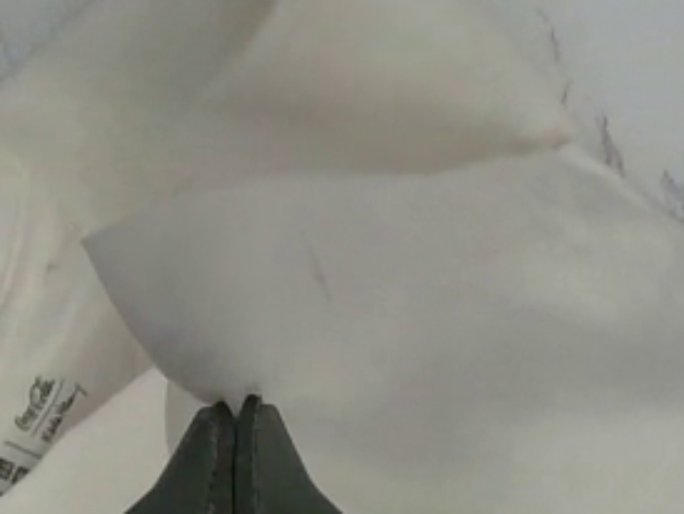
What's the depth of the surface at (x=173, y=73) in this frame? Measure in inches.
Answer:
9.7
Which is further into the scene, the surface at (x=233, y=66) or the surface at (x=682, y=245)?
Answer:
surface at (x=682, y=245)
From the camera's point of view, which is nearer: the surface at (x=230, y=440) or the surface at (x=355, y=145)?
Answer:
surface at (x=230, y=440)
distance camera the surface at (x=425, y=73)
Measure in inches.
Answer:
10.1
